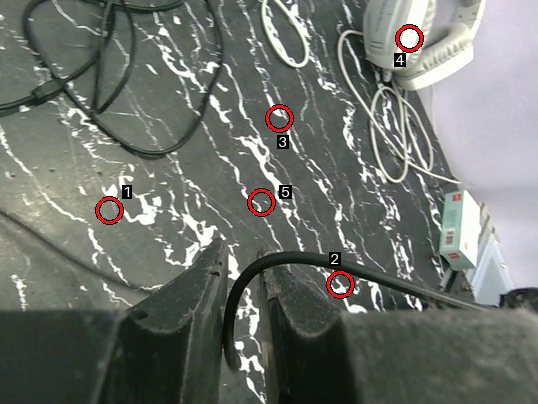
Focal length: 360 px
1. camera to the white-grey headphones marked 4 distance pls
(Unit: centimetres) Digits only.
47.0
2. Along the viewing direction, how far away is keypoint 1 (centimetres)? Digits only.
24.2
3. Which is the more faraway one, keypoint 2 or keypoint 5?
keypoint 2
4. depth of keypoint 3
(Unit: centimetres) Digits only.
37.9
